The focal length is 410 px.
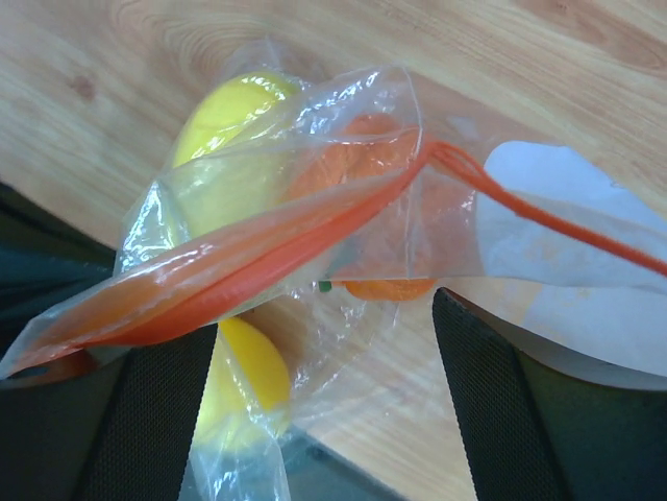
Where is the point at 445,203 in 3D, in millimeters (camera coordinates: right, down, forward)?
(58, -23, 200)

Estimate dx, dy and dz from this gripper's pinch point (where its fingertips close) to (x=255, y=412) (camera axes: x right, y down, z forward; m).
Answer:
(-0.035, 0.060, 0.049)

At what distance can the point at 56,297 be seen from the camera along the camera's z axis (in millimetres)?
168

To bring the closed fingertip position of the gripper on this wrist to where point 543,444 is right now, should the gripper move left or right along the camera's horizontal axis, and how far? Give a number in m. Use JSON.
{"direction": "right", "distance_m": 0.042}

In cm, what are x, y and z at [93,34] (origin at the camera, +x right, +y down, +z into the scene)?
(-13.6, -12.3, 22.9)

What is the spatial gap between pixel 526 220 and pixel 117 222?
235 millimetres

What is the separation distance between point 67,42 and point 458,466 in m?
0.338

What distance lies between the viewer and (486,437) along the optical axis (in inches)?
4.06

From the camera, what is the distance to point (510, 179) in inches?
7.67

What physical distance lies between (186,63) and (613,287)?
25.3 cm

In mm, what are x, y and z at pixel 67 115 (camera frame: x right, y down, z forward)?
(-159, -81, 243)

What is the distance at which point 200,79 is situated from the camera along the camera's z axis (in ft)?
0.726

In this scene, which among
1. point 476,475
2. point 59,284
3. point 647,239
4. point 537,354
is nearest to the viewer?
point 537,354

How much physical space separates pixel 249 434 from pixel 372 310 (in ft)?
0.296

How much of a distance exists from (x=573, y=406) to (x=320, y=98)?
165mm

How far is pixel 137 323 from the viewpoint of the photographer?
0.308 ft

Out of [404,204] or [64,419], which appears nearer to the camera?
[64,419]

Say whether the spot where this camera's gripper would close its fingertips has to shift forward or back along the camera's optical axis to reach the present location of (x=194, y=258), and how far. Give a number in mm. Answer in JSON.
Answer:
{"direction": "back", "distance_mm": 48}

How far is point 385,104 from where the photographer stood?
19.5cm

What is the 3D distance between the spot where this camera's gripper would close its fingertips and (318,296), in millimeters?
83

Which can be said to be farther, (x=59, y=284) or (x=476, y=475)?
(x=59, y=284)

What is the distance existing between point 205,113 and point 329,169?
0.212ft

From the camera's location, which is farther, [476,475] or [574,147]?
[574,147]

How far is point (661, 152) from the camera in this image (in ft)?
0.600

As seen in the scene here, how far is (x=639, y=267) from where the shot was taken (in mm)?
192

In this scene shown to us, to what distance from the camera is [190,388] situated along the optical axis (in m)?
0.120

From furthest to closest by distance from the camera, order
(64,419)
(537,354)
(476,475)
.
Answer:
(476,475) → (537,354) → (64,419)
